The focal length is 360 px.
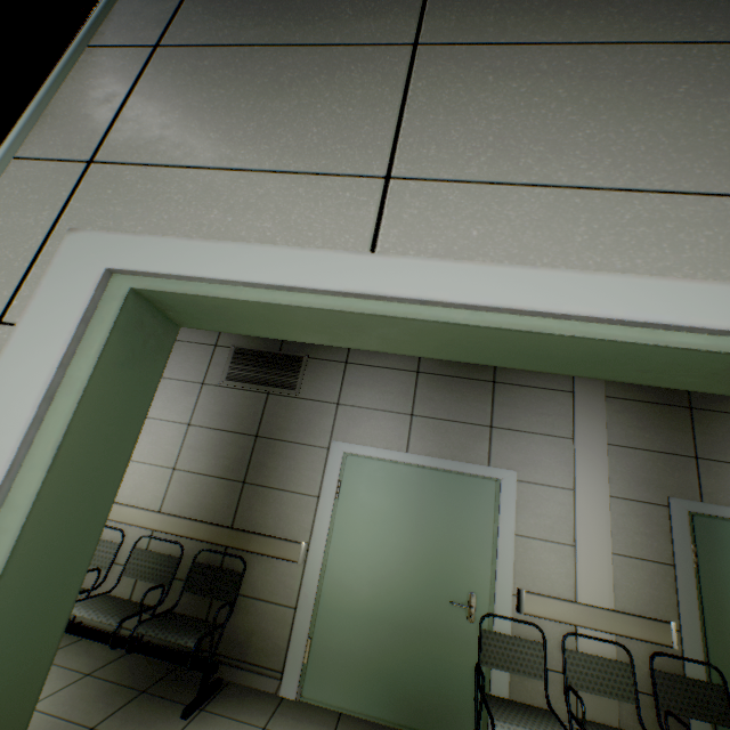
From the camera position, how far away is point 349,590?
335 centimetres

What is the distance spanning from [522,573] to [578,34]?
3.69 metres

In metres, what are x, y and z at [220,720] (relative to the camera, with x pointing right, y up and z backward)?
(-1.06, -2.61, -2.68)

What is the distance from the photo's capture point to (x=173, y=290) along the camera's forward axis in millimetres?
807

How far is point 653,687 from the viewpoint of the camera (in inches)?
112

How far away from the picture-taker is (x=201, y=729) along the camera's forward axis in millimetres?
2551

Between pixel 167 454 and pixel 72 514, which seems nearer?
pixel 72 514

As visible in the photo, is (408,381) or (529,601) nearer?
(529,601)

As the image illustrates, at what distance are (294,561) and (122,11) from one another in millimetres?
3789

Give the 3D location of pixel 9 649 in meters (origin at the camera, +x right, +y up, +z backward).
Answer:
(-0.65, -0.52, -0.66)

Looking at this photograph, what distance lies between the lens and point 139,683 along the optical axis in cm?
292

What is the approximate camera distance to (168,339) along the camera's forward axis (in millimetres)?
964

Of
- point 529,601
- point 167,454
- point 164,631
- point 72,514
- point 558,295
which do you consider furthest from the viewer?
point 167,454

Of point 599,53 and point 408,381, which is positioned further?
point 408,381

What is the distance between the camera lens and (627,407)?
3.68 meters

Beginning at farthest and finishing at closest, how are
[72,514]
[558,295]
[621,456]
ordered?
1. [621,456]
2. [72,514]
3. [558,295]

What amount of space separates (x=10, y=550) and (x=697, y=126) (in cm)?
163

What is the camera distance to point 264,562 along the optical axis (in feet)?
11.6

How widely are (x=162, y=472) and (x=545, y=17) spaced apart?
451 cm

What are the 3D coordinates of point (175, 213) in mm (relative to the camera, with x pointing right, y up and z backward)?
(-462, 368, -889)

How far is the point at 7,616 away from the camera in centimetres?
65

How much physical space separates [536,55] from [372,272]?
78 centimetres

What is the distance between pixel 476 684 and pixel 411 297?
3364mm
